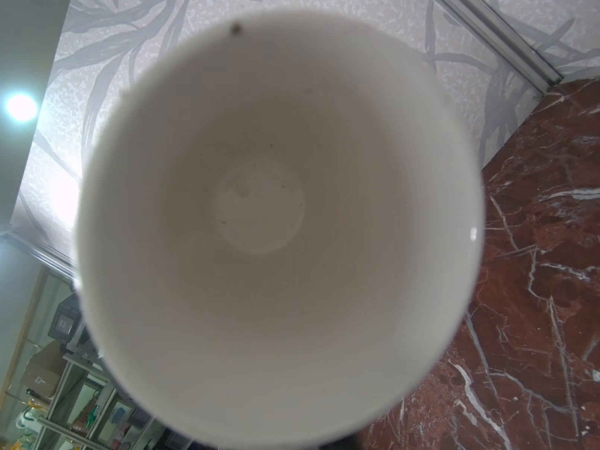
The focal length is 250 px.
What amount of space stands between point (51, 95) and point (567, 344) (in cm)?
102.9

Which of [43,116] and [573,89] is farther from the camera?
[43,116]

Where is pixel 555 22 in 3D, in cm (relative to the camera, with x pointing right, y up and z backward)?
(44.3, 33.0, -46.5)

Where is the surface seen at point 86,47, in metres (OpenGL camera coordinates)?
(-0.484, 0.376, -0.553)

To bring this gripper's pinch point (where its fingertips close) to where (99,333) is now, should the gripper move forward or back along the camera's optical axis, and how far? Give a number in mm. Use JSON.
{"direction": "back", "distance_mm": 48}

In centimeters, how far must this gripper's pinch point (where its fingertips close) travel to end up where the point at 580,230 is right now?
45.1

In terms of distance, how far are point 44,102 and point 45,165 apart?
0.482ft

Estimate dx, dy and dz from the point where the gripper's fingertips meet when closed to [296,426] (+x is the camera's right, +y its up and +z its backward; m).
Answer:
(0.005, 0.010, 0.039)

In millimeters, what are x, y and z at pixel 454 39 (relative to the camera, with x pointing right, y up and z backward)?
(326, 370, -557)

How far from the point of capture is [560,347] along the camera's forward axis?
11.80 inches

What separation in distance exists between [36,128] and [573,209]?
42.73 inches

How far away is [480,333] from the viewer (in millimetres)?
383

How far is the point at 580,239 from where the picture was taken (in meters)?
0.34

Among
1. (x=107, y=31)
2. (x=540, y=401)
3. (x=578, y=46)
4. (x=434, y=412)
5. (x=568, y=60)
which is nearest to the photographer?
(x=540, y=401)

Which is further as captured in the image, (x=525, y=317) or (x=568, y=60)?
(x=568, y=60)

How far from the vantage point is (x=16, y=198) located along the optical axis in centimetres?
67.3

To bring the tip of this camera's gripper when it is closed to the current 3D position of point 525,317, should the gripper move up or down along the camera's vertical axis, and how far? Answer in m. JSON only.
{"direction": "down", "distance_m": 0.063}

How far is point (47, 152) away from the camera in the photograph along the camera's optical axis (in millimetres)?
621

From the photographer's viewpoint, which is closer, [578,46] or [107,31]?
[578,46]

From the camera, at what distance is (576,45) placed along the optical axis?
0.48 m

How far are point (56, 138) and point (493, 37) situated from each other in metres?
1.02

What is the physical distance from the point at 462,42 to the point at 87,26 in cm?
81.8

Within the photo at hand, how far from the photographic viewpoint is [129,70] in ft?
1.87

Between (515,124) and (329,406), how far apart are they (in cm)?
77.4

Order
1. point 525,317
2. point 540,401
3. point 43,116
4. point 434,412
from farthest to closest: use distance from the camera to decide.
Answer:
point 43,116, point 434,412, point 525,317, point 540,401

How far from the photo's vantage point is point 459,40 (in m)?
0.56

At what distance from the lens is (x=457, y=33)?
21.79 inches
